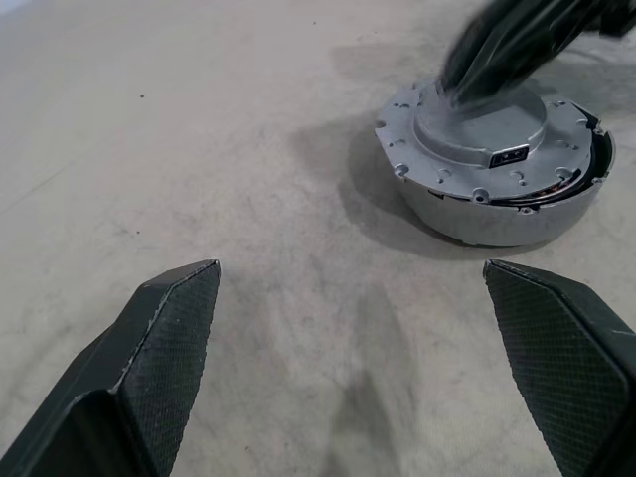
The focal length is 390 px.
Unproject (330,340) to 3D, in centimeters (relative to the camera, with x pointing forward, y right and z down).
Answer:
(16.2, 0.5, 4.2)

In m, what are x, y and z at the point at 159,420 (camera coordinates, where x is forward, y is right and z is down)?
(0.066, -0.027, 0.031)

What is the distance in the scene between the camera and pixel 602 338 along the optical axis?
0.063 metres

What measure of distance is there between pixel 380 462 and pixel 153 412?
0.313 ft

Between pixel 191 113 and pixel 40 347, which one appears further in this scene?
pixel 191 113

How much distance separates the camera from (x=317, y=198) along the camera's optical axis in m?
0.215

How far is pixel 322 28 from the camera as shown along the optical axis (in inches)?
13.81

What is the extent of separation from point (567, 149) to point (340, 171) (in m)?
0.112

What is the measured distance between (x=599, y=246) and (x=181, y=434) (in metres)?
0.181

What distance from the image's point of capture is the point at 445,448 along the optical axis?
0.430ft

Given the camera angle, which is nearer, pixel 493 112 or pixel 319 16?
pixel 493 112

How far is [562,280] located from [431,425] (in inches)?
3.19

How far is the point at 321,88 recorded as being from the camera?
0.286 meters

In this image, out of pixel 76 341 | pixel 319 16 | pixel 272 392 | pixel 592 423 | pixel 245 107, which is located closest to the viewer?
pixel 592 423

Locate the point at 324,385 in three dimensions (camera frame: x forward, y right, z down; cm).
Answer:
(15.1, 0.2, 5.7)

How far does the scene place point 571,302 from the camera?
0.071 meters

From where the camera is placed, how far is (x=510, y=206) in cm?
15.5

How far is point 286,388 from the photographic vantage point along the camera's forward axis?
153mm

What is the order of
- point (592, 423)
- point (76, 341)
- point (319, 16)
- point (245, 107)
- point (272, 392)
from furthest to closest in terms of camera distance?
point (319, 16), point (245, 107), point (76, 341), point (272, 392), point (592, 423)

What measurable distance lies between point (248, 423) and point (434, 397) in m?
0.070

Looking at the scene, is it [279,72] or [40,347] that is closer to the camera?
[40,347]

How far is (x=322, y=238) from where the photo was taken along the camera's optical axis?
7.77 inches
